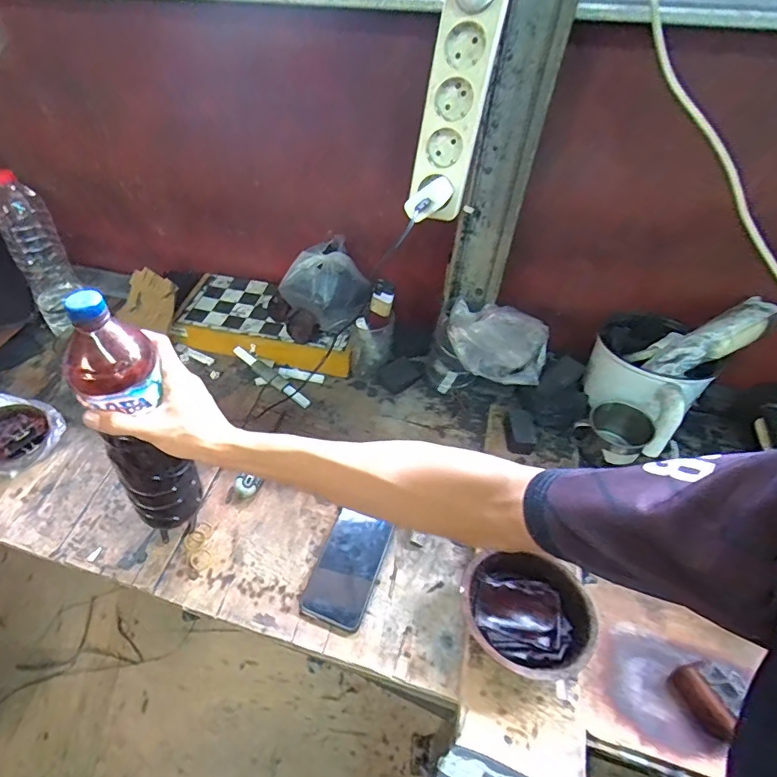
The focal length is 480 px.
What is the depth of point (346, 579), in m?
0.640
